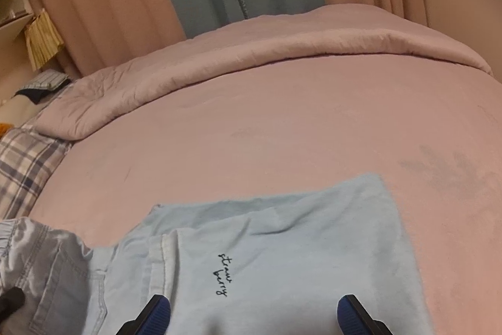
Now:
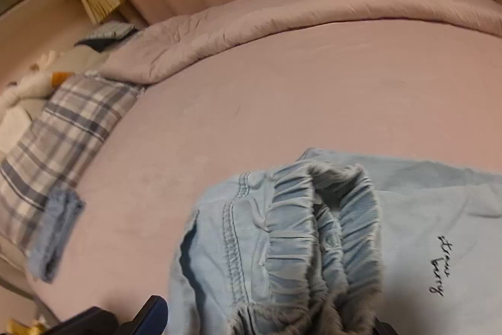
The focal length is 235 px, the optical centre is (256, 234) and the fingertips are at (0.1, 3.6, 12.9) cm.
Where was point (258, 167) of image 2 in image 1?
[130, 222]
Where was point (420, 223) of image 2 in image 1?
[208, 247]
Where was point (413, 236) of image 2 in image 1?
[202, 256]
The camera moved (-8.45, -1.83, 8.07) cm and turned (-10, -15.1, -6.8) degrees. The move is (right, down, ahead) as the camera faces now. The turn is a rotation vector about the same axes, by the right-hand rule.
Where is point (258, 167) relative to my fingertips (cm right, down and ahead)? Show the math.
Match in image 1: (130, 222)
Lens distortion: too large to triangulate
Estimated depth: about 21.6 cm
Right of the camera = (x - centre x) * depth / focal length = (258 - 256) * 21.6 / 235 = 0.2 cm
Down from the camera = (y - centre y) * depth / focal length = (167 - 234) * 21.6 / 235 = -6.2 cm
From the fingertips = (right, down, depth) - fingertips = (0.2, -6.2, 21.6) - (0.1, 3.6, 12.9) = (0.1, -9.8, 8.7) cm
Between the fingers? no
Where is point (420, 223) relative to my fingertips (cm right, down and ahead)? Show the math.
Match in image 1: (208, 247)
Lens distortion: too large to triangulate
Estimated depth: about 11.3 cm
Right of the camera: about 9.6 cm
Down from the camera: about -0.7 cm
From the fingertips = (right, down, depth) - fingertips = (9.6, -0.7, 11.3) - (0.1, 3.6, 12.9) = (9.5, -4.3, -1.6) cm
Between the fingers? no
